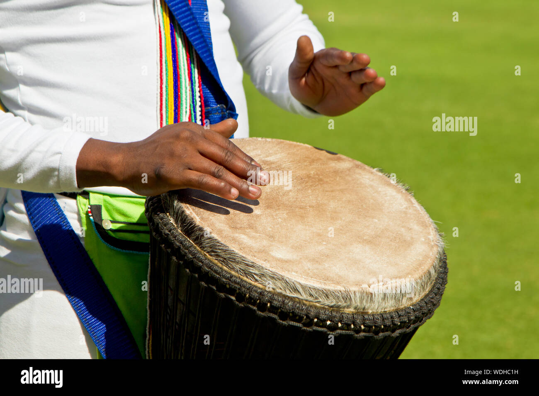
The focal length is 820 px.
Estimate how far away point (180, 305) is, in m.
0.948
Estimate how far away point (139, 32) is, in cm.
98.1
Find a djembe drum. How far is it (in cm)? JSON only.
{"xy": [292, 263], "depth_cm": 87.6}
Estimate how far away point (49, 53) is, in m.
0.952
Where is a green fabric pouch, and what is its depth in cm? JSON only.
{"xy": [120, 252], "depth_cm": 99.1}
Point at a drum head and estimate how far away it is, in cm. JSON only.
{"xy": [318, 230], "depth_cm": 92.7}
